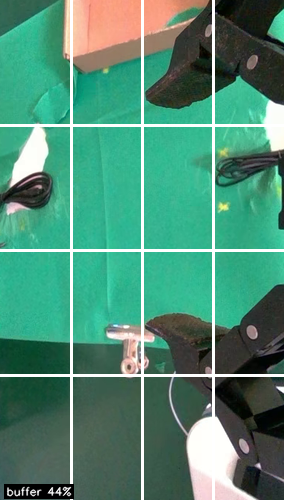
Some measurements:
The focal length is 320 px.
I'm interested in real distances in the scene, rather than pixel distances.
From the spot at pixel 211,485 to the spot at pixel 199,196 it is 35 cm.
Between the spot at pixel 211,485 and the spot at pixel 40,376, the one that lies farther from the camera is the spot at pixel 40,376.
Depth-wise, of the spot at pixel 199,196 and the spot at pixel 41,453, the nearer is the spot at pixel 199,196.
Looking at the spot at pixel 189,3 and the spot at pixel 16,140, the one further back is the spot at pixel 16,140.
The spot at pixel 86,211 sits 50 cm from the camera.
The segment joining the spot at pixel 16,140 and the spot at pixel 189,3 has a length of 37 cm.
